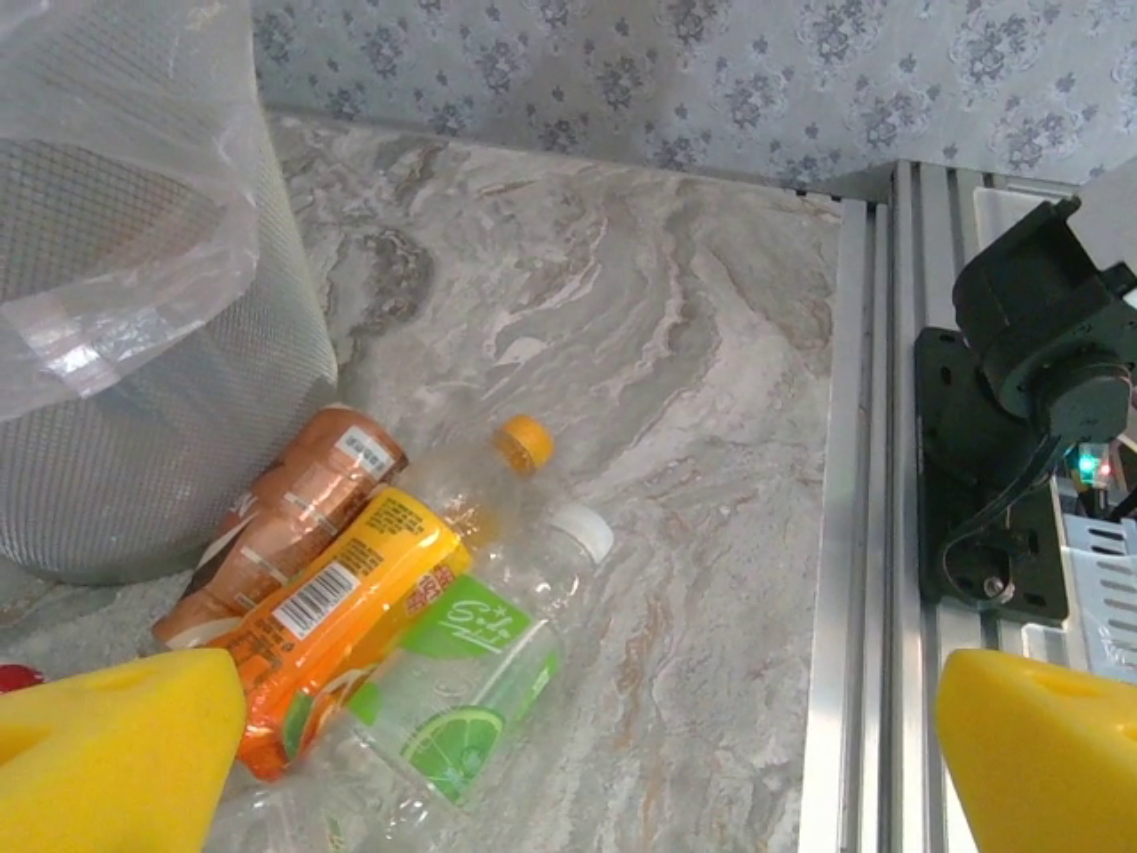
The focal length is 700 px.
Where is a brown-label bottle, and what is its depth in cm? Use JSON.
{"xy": [294, 507], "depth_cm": 32.7}
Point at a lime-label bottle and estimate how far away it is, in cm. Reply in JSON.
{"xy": [471, 685], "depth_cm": 27.8}
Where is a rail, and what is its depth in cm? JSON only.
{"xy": [853, 534], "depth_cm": 39.1}
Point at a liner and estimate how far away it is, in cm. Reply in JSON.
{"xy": [107, 214], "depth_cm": 22.0}
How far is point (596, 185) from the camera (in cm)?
58.0
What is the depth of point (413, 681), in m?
0.277
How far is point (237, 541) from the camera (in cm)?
32.0
